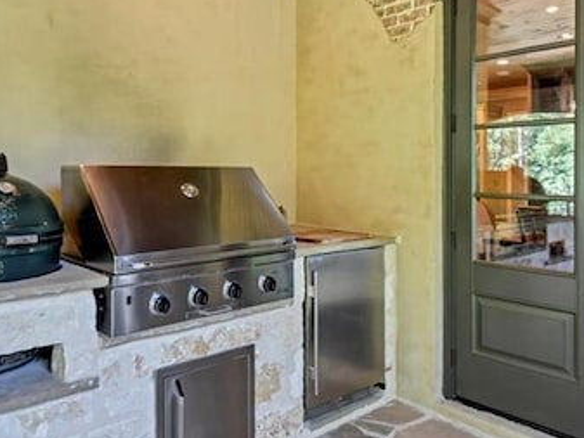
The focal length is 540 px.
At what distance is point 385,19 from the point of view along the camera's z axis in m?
3.27

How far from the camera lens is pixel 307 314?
2858mm

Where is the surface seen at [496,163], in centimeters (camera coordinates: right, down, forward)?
(111, -31, 291)

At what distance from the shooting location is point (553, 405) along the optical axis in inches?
108

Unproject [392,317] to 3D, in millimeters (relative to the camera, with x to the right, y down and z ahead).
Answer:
(615, 595, 3335)

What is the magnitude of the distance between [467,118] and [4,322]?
7.94 feet

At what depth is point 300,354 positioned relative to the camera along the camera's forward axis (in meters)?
2.82

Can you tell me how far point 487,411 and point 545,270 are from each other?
0.86 meters

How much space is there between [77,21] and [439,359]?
2760mm

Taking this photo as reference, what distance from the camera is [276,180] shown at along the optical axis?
3.89 m

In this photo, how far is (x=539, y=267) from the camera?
9.12 feet

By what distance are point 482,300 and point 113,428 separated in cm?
198

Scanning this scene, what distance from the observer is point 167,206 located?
2.43 metres

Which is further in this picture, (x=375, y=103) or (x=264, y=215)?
(x=375, y=103)

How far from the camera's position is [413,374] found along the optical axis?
330 cm

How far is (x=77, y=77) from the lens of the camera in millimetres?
2848

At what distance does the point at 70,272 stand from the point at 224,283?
641 millimetres

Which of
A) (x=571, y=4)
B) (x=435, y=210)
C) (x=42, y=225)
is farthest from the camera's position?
(x=435, y=210)

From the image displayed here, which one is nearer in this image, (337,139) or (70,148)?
(70,148)

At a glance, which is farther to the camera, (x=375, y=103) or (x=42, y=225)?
(x=375, y=103)

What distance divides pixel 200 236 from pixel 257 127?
1.52 m

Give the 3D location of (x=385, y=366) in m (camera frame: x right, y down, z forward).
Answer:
(0.56, 0.88, 3.31)

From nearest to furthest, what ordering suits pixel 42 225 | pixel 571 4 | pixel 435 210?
pixel 42 225 < pixel 571 4 < pixel 435 210
